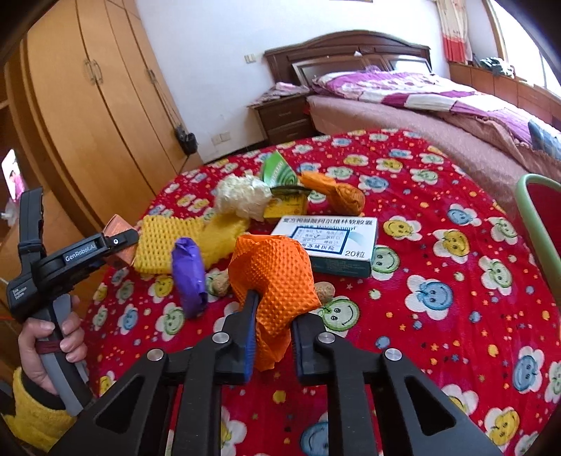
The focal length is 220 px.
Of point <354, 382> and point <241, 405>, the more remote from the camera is point <241, 405>.
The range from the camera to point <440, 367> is 9 centimeters.
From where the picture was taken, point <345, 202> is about 18 centimeters away.
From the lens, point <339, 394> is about 5 centimeters away.
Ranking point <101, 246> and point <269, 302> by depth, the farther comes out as point <101, 246>.
